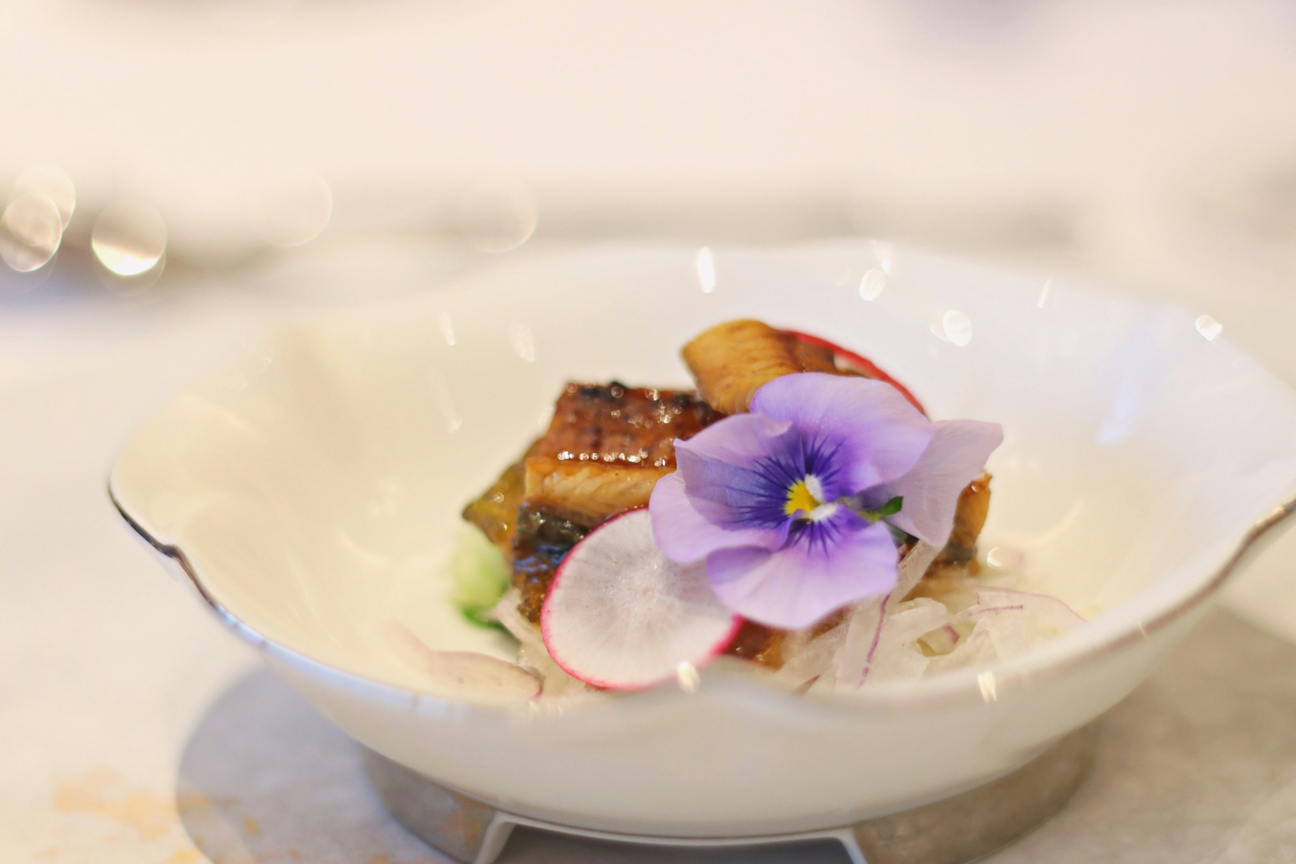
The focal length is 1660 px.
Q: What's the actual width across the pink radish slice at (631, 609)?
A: Somewhere near 2.5cm.
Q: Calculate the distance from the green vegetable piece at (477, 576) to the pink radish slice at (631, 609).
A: About 6.9cm apart.
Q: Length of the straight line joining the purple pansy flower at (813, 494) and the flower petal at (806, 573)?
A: Roughly 1.5cm in a straight line.
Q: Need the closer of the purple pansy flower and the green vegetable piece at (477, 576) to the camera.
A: The purple pansy flower is the nearer one.
